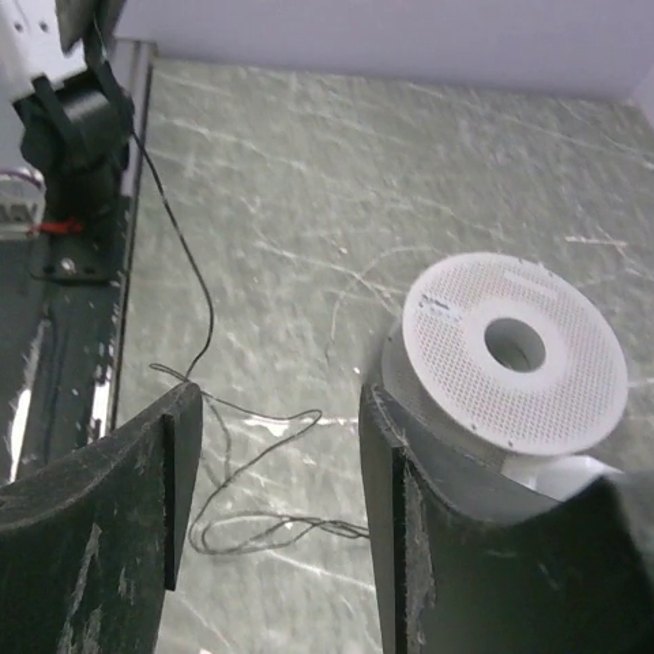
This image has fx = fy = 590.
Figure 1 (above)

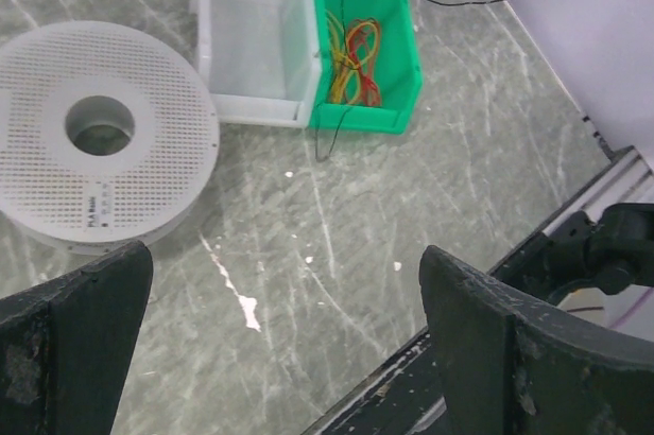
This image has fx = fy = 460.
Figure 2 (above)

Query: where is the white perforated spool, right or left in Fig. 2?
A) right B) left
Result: B
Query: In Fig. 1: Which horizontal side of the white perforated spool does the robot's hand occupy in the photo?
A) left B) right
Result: A
